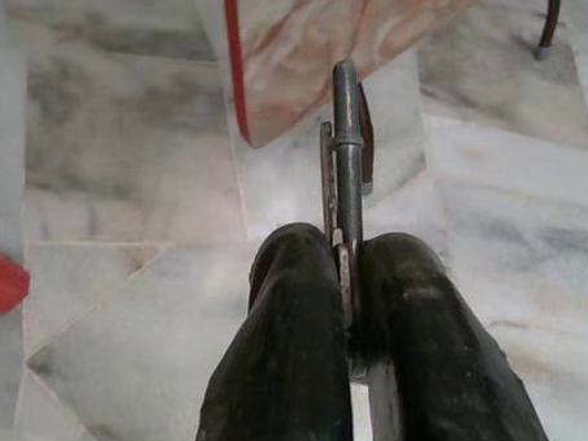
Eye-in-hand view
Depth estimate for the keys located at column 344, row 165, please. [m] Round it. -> 0.10 m
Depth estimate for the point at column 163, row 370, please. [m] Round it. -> 0.69 m
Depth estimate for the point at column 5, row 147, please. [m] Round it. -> 0.80 m
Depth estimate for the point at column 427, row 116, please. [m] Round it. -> 0.88 m
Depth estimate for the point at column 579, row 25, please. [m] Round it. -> 0.98 m
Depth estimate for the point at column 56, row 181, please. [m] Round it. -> 0.78 m
